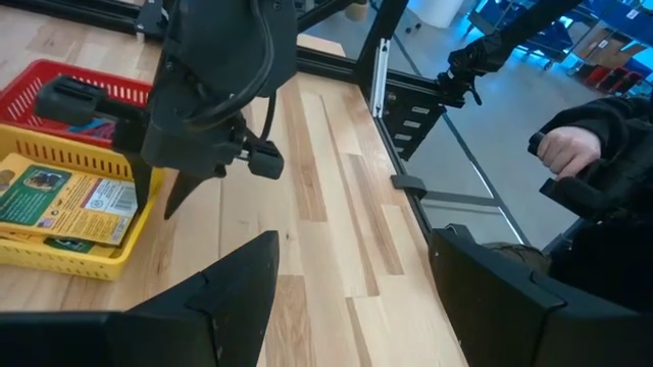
**Question:** Scanning this image right to left, as in Arabic, would you reach the red basket at (128,91) before or after the centre?
**Answer:** after

**Question:** The yellow basket at (71,154) would fall on which page of a book spread, left or right, if the image is printed mirrored?
**Answer:** right

